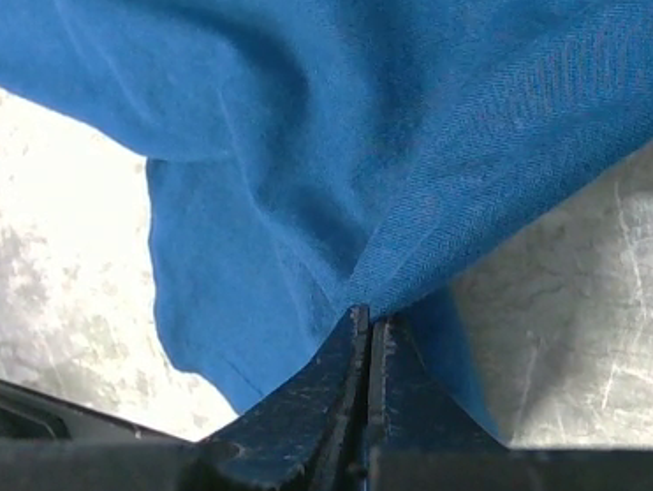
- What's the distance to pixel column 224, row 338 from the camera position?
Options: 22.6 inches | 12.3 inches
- 12.3 inches
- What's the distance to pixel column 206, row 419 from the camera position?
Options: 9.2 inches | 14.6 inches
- 14.6 inches
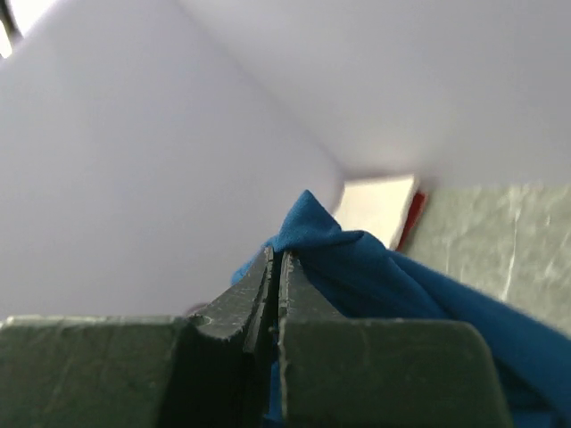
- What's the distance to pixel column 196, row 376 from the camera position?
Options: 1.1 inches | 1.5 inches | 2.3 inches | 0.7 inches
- 1.5 inches
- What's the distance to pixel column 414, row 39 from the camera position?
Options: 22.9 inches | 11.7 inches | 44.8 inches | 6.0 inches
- 22.9 inches
